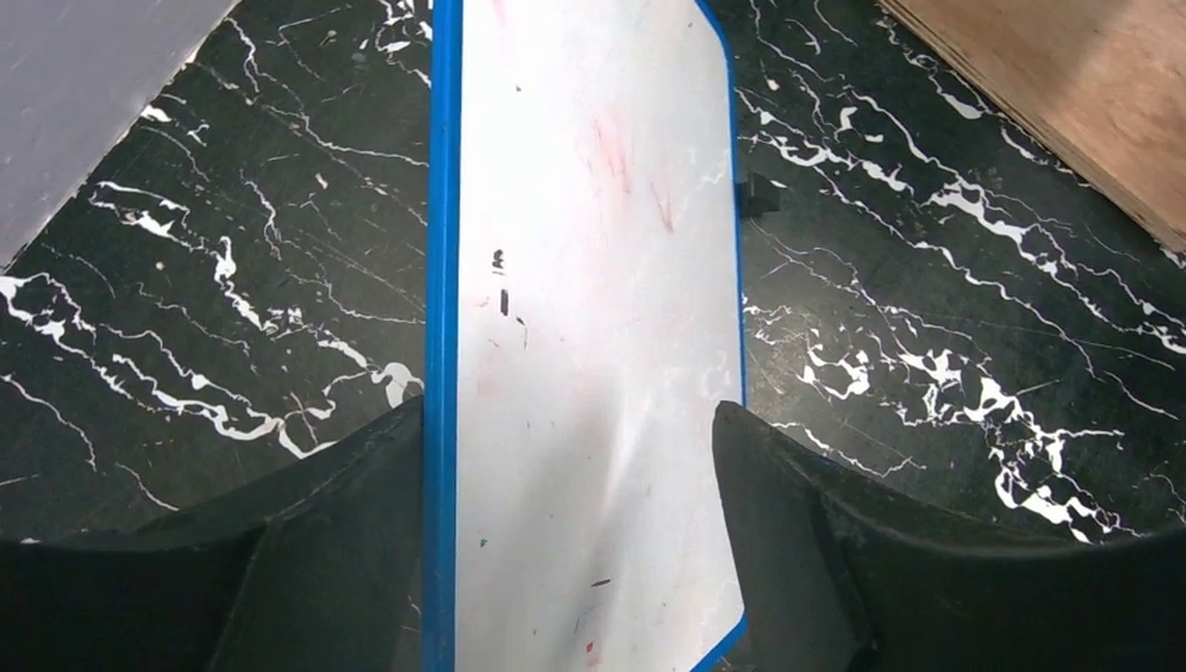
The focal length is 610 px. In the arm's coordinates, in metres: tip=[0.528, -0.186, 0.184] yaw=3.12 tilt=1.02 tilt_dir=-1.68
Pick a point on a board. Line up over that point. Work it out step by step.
Board: pixel (586, 367)
Spot straight below the gripper: (565, 414)
Gap right in the picture ≈ 0.009 m
Gap up in the picture ≈ 0.014 m
Picture right, in the arm's axes = (cos(yaw), sin(yaw)) = (cos(3.12), sin(3.12)) = (-1.000, 0.022)
Picture up, in the arm's axes = (-sin(yaw), cos(yaw)) = (-0.022, -1.000)
Move = gap right × picture right + gap up × picture up = 0.009 × (-1.000, 0.022) + 0.014 × (-0.022, -1.000) = (-0.009, -0.014) m
New position = tip + move = (0.528, -0.186) + (-0.009, -0.014) = (0.519, -0.200) m
Length of the move = √((-0.009)² + (-0.014)²) = 0.017 m
Lined up before moving (within 0.02 m)? 0.017 < 0.02, so yes
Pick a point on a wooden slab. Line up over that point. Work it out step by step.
Wooden slab: pixel (1076, 62)
Spot straight below the gripper: (565, 414)
Gap right in the picture ≈ 0.325 m
Gap up in the picture ≈ 0.215 m
Picture right, in the arm's axes = (cos(yaw), sin(yaw)) = (cos(3.12), sin(3.12)) = (-1.000, 0.022)
Picture up, in the arm's axes = (-sin(yaw), cos(yaw)) = (-0.022, -1.000)
Move = gap right × picture right + gap up × picture up = 0.325 × (-1.000, 0.022) + 0.215 × (-0.022, -1.000) = (-0.330, -0.208) m
New position = tip + move = (0.528, -0.186) + (-0.330, -0.208) = (0.198, -0.394) m
Length of the move = √((-0.330)² + (-0.208)²) = 0.390 m
Lined up before moving (within 0.02 m)? 0.390 ≥ 0.02, so no
